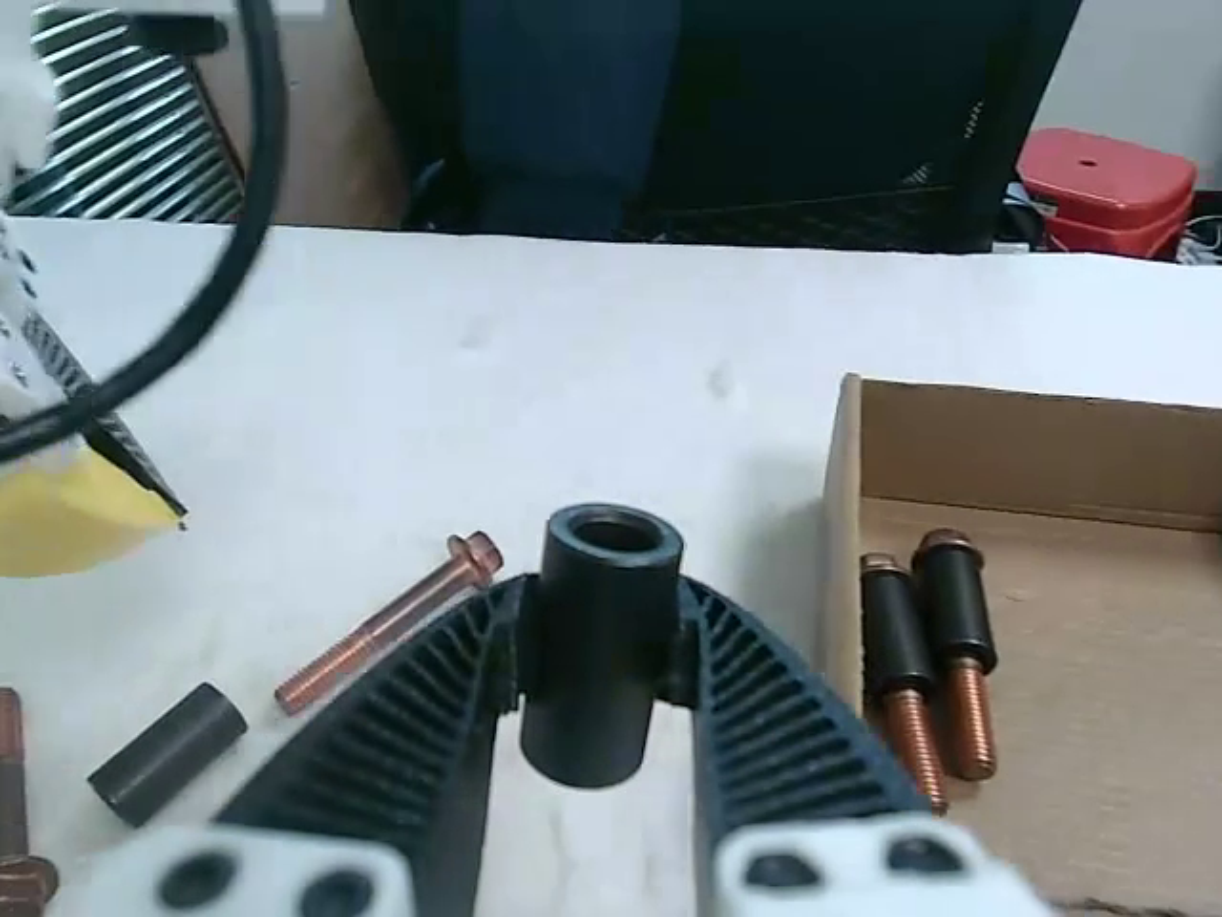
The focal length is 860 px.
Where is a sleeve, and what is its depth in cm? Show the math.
Position in the image: (608, 652)
Endpoints: (570, 786), (626, 507)
Apparent size = sqrt((626 - 570)^2 + (786 - 507)^2) = 285 px
Physical size ≈ 4.4 cm
Depth = focal length * physical size / apparent size = 860 * 4.4 / 285 = 13.3 cm
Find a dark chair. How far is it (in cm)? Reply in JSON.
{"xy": [575, 115], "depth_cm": 52.3}
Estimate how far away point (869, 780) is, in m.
0.088
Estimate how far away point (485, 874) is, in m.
0.209
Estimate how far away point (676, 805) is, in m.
0.223
